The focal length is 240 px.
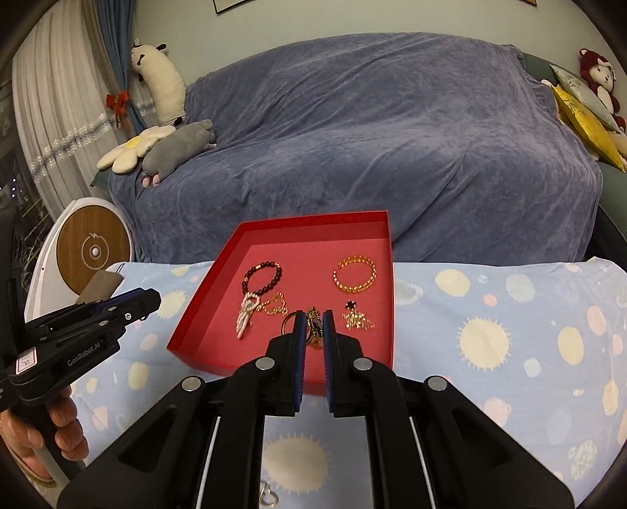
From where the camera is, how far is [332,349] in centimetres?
8.9

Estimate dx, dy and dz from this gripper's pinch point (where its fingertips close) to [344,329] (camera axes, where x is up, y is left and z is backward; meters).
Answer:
(-0.047, -0.033, -0.129)

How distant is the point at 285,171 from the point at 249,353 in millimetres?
592

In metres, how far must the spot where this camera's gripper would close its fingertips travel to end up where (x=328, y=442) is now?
0.139

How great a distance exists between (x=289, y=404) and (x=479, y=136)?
0.899 meters

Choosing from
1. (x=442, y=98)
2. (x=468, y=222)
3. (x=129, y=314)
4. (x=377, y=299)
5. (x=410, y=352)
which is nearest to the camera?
(x=129, y=314)

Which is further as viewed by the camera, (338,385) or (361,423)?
(361,423)

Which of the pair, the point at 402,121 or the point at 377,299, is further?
the point at 402,121

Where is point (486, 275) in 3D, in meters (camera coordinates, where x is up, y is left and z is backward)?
(-0.028, -0.231, -0.262)

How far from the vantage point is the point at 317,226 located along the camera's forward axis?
36.4 cm

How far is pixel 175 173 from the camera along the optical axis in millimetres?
943

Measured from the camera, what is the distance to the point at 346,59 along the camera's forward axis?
830mm

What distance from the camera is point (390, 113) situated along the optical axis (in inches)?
32.15

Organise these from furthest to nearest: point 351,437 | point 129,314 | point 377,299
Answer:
point 377,299 > point 351,437 > point 129,314

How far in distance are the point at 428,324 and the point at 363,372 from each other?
200 millimetres

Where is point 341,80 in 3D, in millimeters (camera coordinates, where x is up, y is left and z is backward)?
(757, -121, -848)

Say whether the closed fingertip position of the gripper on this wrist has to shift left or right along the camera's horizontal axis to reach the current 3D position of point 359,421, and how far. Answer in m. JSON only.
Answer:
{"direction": "right", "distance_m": 0.041}

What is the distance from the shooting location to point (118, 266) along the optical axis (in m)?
0.491

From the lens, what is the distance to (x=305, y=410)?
196mm

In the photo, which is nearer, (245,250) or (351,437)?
(351,437)

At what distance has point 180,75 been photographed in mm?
1194

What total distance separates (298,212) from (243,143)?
1.752 feet

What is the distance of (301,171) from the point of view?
70.2 centimetres

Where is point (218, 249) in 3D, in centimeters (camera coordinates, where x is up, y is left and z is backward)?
(1.9, 38.8, -93.2)

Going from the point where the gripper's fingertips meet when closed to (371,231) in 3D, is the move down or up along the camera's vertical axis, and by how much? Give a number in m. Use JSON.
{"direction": "up", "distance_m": 0.070}

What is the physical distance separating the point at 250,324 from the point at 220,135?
48.86 inches

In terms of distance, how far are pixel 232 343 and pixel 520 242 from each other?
2.718 feet
